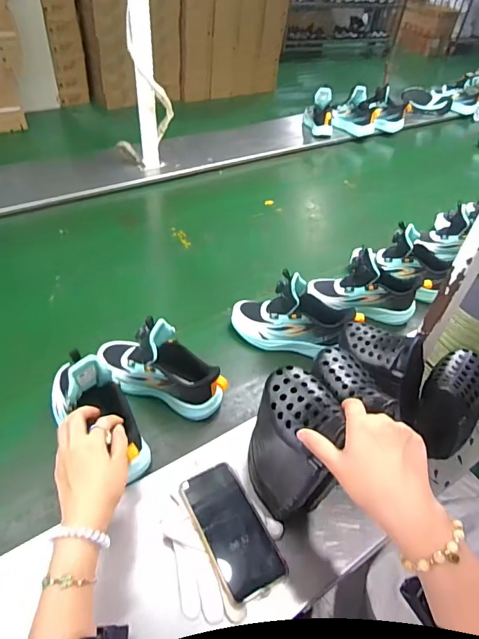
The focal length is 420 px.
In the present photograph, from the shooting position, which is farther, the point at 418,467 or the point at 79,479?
the point at 79,479

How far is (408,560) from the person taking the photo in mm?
344

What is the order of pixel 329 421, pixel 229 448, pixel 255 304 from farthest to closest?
pixel 255 304 → pixel 229 448 → pixel 329 421

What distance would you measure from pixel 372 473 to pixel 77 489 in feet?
0.984

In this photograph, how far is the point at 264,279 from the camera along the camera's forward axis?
1.169 meters

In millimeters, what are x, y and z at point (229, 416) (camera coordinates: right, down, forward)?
(-17, 160, 693)

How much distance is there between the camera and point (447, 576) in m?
0.336

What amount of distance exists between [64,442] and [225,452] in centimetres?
22.4

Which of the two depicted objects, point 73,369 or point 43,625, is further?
point 73,369

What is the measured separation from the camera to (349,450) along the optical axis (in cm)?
39.0

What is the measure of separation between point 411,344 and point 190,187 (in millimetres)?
899

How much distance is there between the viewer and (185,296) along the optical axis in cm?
127.1

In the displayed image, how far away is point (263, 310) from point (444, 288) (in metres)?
0.319

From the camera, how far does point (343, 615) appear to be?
841 millimetres

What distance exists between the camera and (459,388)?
0.553 meters

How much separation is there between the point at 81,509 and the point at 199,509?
15.2 cm

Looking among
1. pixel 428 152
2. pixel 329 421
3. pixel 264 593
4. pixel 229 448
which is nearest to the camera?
pixel 329 421

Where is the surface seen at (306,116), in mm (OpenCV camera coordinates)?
(236, -719, 1489)

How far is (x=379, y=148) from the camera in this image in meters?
1.600

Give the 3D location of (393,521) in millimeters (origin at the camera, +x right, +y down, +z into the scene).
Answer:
(128, 168, 349)

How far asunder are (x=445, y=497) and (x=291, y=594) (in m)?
0.647

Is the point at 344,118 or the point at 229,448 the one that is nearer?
the point at 229,448

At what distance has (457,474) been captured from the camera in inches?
24.44
